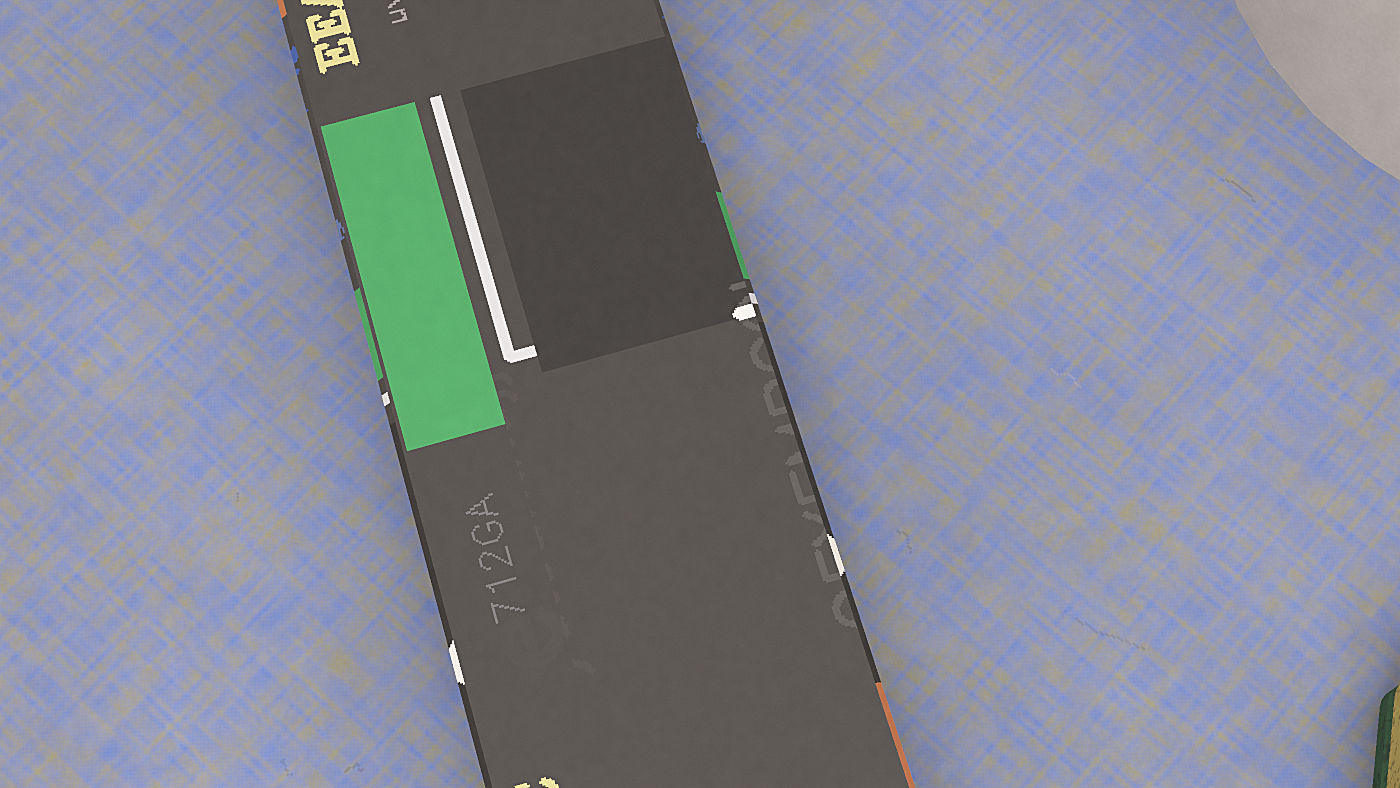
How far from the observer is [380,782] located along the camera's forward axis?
307mm

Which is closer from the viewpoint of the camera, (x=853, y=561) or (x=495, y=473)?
(x=495, y=473)

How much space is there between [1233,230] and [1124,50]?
0.105ft

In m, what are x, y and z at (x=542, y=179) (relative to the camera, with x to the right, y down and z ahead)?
(-0.020, -0.027, 0.294)

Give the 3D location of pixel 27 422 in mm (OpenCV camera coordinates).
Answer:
(-94, 4, 323)

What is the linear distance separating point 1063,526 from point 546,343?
8.0cm

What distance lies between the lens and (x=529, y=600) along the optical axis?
0.906 ft

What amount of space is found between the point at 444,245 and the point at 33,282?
7.4 centimetres

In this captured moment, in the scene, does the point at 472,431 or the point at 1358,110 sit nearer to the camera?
the point at 472,431

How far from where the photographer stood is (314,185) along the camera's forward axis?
335 millimetres

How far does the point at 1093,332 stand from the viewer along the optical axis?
328 mm

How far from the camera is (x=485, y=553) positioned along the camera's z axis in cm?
27.8

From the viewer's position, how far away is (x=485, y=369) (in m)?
0.286

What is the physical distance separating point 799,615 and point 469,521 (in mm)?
41

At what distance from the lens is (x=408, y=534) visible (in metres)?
0.318

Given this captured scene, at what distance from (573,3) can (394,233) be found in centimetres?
3.9

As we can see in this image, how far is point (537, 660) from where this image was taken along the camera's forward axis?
274 mm

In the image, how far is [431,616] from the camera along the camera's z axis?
0.314m

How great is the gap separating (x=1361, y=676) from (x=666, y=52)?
0.125 meters

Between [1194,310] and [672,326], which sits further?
[1194,310]

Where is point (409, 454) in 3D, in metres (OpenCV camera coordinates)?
(-0.035, 0.007, 0.282)
